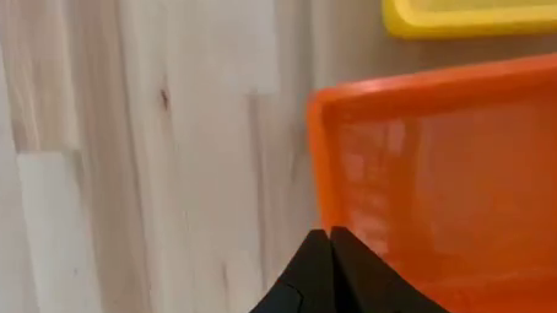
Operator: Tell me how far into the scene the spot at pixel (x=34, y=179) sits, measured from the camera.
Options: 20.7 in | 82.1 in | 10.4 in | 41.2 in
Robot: 10.4 in
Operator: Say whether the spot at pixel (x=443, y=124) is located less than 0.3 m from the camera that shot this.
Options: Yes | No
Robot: Yes
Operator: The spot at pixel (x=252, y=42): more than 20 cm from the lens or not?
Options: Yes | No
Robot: Yes
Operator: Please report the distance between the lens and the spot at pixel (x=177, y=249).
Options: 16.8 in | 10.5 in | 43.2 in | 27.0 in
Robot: 10.5 in
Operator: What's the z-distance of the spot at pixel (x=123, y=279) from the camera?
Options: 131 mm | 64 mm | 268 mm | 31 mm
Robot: 268 mm
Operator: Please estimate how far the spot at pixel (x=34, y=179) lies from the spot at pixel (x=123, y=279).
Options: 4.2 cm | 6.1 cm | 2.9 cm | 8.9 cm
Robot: 8.9 cm
